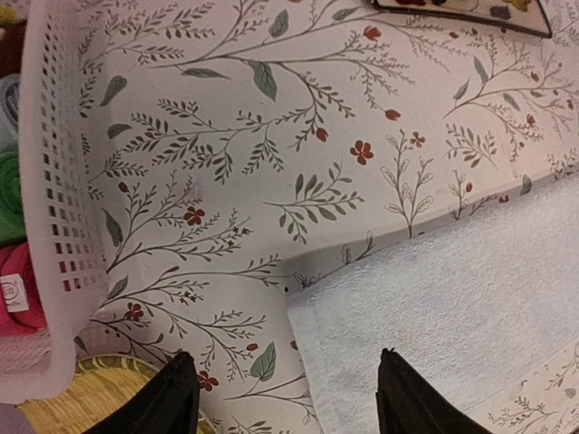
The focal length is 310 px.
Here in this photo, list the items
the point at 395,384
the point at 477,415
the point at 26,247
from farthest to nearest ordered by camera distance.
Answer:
1. the point at 477,415
2. the point at 26,247
3. the point at 395,384

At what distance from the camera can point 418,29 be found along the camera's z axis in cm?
21.7

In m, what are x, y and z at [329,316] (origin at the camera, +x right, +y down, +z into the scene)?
(0.027, 0.066, 0.187)

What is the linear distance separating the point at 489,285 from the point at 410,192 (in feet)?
0.337

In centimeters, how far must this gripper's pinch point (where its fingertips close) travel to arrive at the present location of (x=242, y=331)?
12.3

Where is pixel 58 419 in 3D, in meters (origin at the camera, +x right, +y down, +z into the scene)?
(-0.209, 0.189, 0.184)

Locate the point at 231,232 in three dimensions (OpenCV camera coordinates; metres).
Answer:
(-0.039, 0.014, 0.211)

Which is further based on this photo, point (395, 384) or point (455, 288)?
point (455, 288)

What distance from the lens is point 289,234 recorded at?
0.211 meters

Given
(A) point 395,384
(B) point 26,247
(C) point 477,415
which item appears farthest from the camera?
(C) point 477,415

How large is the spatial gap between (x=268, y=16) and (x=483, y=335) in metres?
0.316

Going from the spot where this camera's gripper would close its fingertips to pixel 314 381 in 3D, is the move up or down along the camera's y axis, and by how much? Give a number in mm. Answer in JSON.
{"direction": "down", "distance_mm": 64}

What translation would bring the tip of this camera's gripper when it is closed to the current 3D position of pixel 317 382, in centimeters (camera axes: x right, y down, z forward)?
(2.1, 6.5, 9.6)

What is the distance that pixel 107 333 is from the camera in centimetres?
20.9

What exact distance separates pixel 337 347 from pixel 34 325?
21.6 centimetres

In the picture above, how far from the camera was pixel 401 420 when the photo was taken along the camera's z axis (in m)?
0.074

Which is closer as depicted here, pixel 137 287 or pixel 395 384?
pixel 395 384

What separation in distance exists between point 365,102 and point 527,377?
0.957 feet

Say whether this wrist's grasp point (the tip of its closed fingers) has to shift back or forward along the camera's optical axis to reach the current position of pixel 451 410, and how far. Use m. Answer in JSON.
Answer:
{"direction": "back", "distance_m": 0.038}

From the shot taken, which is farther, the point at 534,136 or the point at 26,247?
the point at 534,136

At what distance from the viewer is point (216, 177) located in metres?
0.213

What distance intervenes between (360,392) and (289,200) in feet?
0.496

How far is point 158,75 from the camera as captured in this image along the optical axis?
21.9cm

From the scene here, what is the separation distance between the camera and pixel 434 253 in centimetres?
20.1

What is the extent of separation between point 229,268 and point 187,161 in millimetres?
83

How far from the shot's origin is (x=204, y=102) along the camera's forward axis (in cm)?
21.6

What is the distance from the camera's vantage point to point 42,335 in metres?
0.157
